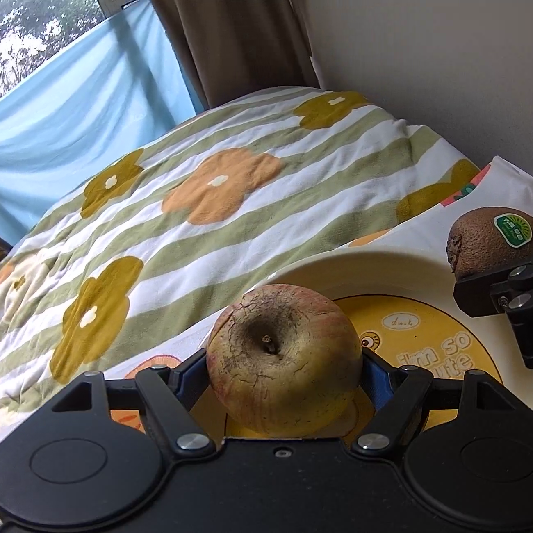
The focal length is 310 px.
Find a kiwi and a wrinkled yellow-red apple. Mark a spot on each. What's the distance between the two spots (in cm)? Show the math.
Kiwi: pixel (489, 245), depth ≈ 11.0 cm
Wrinkled yellow-red apple: pixel (284, 369), depth ≈ 11.1 cm
Gap across the image ≈ 10.2 cm
Depth gap = 11.1 - 11.0 = 0.1 cm
Straight-line distance = sqrt(gap across the image^2 + depth gap^2) = sqrt(10.2^2 + 0.1^2) = 10.2 cm
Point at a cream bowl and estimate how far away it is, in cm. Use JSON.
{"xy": [370, 262], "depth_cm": 18.1}
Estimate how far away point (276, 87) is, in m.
1.032
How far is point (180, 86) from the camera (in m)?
1.110
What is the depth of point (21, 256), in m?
0.775
